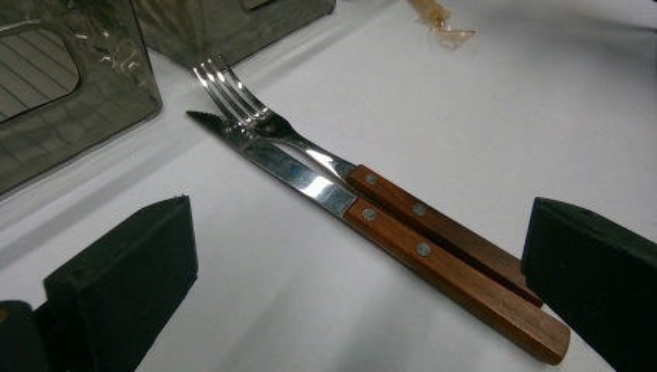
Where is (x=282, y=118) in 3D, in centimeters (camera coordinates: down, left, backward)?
(-3.9, 2.6, -19.4)

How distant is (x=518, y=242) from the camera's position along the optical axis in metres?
0.165

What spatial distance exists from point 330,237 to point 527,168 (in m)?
0.132

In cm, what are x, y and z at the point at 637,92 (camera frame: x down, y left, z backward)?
(-7.7, -25.4, -27.4)

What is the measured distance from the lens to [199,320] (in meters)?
0.123

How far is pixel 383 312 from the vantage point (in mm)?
134

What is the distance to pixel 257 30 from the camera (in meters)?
0.221

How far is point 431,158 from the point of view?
0.633ft

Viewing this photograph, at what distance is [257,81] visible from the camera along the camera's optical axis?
0.216 m

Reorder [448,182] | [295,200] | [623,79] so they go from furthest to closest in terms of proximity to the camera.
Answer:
[623,79] > [448,182] > [295,200]

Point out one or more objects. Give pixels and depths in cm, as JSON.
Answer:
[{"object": "fork", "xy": [256, 123], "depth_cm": 18.9}, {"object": "knife", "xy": [287, 168], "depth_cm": 16.8}]

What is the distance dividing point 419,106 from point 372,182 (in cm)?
8.7

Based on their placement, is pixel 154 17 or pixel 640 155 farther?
pixel 640 155

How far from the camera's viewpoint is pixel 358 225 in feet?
0.492

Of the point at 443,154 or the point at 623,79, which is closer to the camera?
the point at 443,154

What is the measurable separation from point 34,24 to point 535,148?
0.841ft

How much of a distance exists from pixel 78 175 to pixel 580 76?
1.178 feet

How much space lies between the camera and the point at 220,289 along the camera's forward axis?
13.1 centimetres
